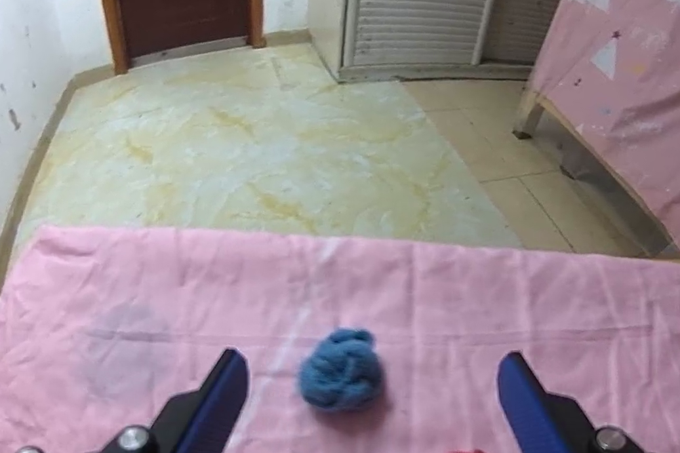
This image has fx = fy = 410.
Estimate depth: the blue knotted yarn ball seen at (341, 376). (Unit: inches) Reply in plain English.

The distance from the camera to the blue knotted yarn ball seen at (341, 376) is 6.0 in.

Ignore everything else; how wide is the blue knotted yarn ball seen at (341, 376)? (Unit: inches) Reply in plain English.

A gripper closing on the blue knotted yarn ball seen at (341, 376) needs an opening of about 1.3 in.

